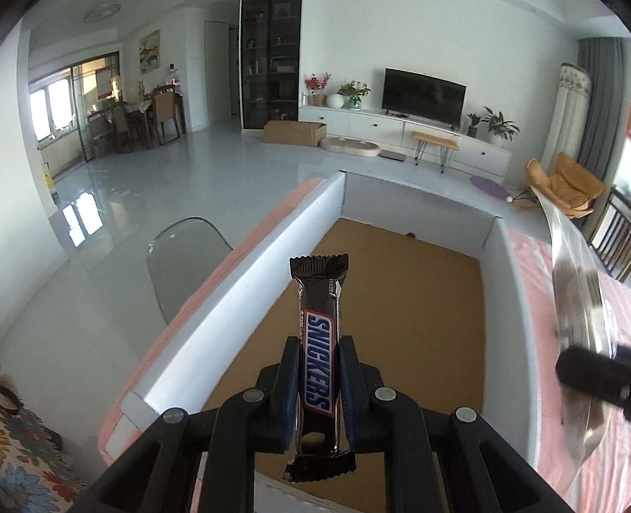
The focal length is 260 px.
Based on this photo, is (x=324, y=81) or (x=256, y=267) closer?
(x=256, y=267)

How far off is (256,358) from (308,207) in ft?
0.678

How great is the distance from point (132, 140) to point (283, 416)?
4.350 metres

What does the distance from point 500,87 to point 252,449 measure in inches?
126.00

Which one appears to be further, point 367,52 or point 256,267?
point 367,52

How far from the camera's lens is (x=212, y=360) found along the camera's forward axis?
0.222 meters

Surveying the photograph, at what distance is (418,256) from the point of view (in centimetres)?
42.5

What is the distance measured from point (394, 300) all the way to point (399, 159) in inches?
96.75

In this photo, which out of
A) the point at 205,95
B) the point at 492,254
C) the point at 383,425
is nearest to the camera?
the point at 383,425

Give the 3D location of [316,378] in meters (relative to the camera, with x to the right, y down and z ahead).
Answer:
(0.000, 0.047, 0.094)

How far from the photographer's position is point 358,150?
2.441 meters

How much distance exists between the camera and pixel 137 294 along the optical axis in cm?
114.2

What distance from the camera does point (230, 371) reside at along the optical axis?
252 mm

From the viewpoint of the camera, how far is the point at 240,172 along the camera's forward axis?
7.143 ft

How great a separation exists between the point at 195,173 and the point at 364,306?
2.376m

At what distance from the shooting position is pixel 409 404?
6.7cm

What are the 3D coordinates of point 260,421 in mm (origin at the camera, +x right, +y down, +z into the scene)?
(-17, 48, 66)

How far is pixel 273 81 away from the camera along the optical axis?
102.34 inches

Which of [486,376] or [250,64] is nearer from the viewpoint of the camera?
[486,376]

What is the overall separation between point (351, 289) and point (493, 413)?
24.5cm

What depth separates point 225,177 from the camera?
2.108m

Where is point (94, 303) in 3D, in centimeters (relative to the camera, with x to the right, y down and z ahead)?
(-123.3, 23.1, 106.9)

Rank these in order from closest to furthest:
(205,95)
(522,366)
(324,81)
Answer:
1. (522,366)
2. (324,81)
3. (205,95)
